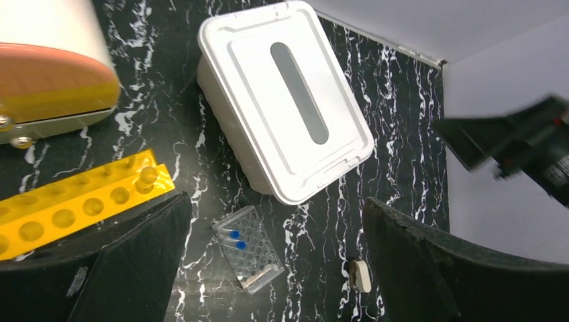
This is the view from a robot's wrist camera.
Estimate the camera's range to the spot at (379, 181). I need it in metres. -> 0.713 m
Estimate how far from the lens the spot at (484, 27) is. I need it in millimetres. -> 753 mm
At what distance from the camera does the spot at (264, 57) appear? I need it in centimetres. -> 42.3 cm
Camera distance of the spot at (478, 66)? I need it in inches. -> 33.3 in
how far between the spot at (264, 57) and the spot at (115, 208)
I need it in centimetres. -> 28.8 cm
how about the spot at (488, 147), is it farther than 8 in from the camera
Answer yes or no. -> yes
